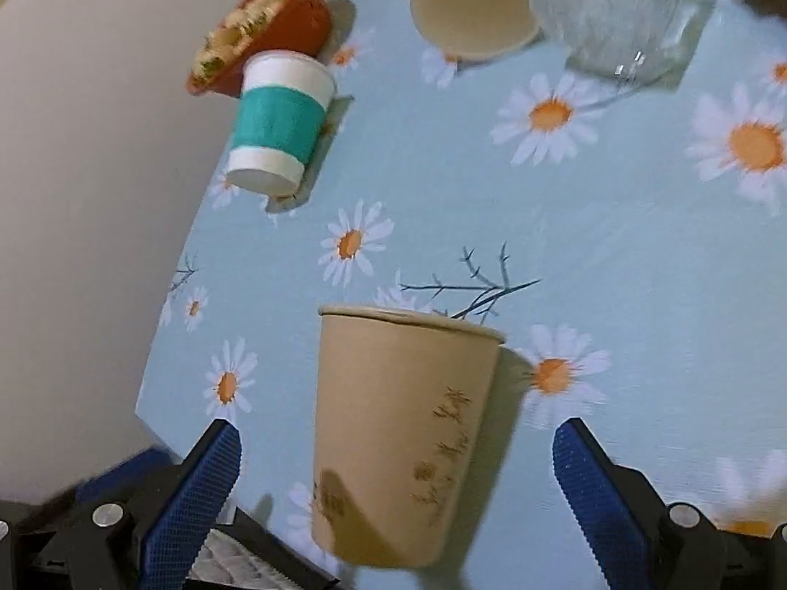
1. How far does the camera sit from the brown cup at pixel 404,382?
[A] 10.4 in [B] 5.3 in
B
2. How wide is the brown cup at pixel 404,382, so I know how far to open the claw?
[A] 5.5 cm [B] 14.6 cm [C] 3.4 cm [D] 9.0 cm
A
